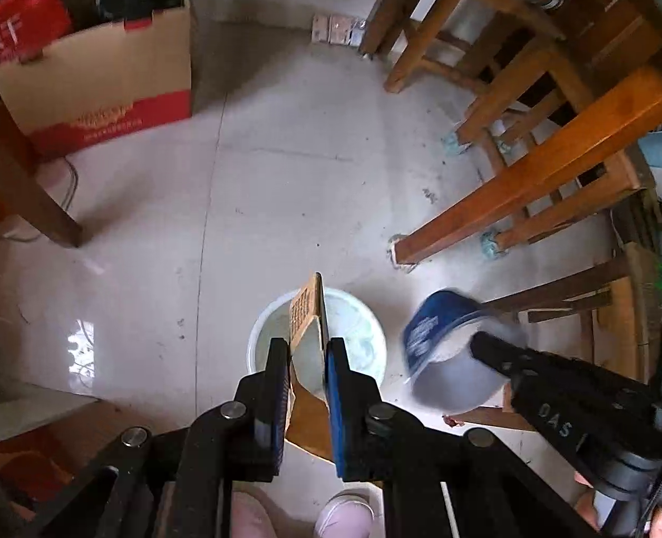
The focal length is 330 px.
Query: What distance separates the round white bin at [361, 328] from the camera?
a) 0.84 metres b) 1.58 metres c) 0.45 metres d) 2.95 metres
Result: c
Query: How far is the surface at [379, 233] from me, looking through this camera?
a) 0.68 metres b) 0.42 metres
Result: a
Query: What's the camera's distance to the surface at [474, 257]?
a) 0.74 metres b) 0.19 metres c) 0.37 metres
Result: a
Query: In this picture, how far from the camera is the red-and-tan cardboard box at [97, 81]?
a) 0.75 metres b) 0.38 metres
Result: b
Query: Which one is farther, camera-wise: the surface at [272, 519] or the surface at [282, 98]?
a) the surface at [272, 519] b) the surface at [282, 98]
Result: b
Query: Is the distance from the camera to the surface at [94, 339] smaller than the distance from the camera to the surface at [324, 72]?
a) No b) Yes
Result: b
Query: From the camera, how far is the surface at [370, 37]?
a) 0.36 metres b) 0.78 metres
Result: b
